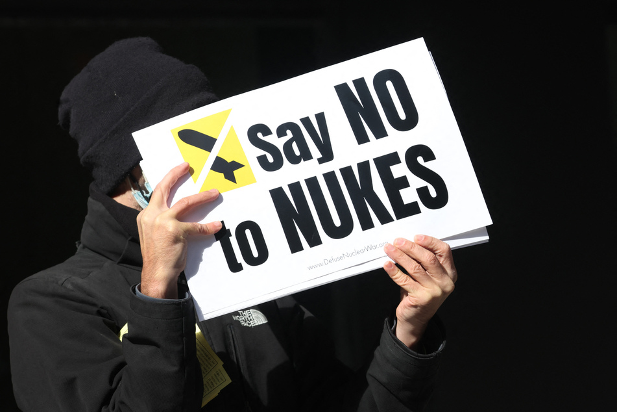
### Would a 20 centimeters slot accommodate the stack of signs widthwise? Answer in JSON.
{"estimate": false}

### What's the length of the vector from the knit hat at <126, 104> to the stack of signs at <320, 177> (centimeters)? Answer in JSON.
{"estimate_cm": 34.7}

